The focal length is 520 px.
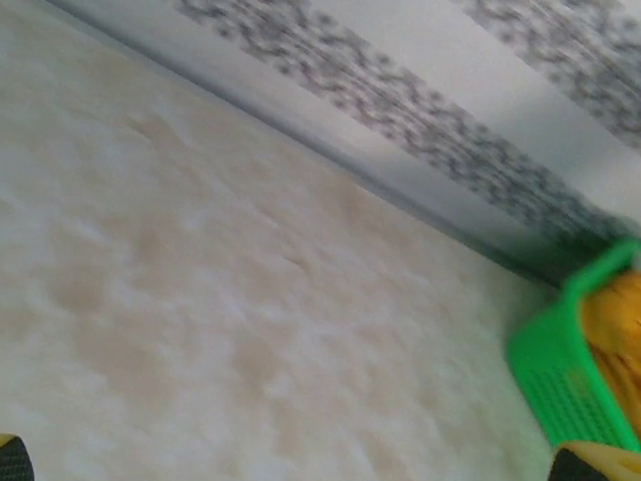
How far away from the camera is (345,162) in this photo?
0.522 metres

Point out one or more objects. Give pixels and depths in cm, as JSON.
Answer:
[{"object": "basket", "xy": [551, 365], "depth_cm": 49.1}]

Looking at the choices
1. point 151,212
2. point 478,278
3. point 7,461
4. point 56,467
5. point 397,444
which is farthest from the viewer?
point 478,278

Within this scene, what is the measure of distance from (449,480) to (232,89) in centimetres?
38.6

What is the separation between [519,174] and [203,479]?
1.366 ft

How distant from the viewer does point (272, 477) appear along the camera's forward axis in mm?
341

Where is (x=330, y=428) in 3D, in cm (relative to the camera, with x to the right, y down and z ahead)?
(0.7, 14.1, 38.5)

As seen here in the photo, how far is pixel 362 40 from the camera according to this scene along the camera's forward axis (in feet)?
1.410

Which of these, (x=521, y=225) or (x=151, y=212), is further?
(x=521, y=225)

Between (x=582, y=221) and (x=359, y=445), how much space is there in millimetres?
371

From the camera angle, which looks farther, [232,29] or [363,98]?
[363,98]

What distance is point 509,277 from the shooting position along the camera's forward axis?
2.006 ft

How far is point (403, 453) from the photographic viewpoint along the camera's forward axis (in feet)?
1.365

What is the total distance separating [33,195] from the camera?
324mm

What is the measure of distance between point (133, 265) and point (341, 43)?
0.798ft

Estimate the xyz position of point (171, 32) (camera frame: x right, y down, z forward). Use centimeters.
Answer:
(-12.3, -17.1, 43.0)

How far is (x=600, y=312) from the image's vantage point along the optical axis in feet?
1.727

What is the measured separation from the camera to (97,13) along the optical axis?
0.412m
